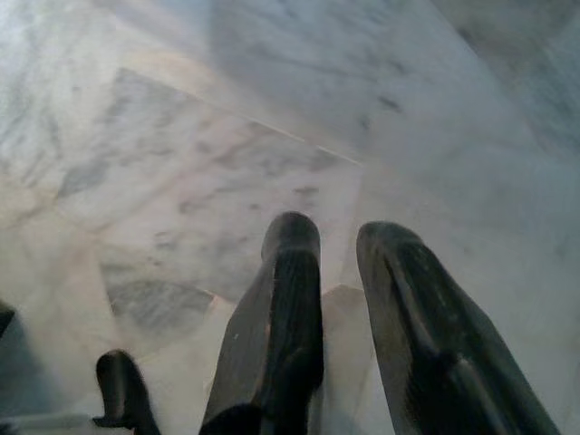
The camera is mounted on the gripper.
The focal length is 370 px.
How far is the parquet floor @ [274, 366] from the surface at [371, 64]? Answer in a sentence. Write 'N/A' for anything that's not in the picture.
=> N/A
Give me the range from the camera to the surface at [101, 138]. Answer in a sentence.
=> The surface at [101, 138] sits 0.693 m from the camera.
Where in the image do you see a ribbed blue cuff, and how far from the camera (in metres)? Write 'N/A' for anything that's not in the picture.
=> N/A
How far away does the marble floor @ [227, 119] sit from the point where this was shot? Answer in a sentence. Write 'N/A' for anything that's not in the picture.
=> The estimated depth of the marble floor @ [227, 119] from the camera is 0.676 m.
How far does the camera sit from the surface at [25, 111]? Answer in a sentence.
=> The surface at [25, 111] has a depth from the camera of 0.717 m.
